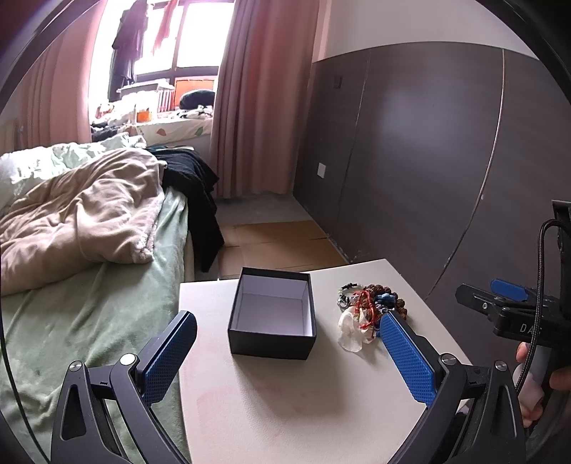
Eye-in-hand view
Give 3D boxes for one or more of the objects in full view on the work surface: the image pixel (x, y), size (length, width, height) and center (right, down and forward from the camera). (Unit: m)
1. black open box: [272, 315], [0.125, 0.113, 0.058], [-0.019, 0.112, 0.293] m

